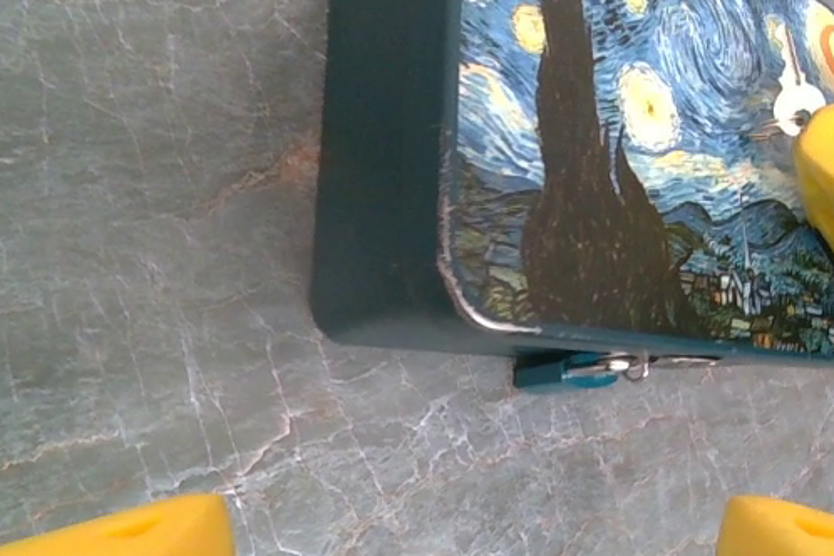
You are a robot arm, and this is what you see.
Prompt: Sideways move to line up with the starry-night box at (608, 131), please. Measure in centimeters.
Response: Right by 3.1cm

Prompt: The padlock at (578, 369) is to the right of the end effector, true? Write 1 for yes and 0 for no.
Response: 1

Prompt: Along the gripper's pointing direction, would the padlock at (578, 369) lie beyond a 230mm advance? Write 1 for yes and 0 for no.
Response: 0

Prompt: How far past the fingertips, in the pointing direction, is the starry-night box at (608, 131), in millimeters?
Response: About 87mm

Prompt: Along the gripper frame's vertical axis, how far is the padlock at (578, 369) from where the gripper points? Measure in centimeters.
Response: Down by 3.6cm

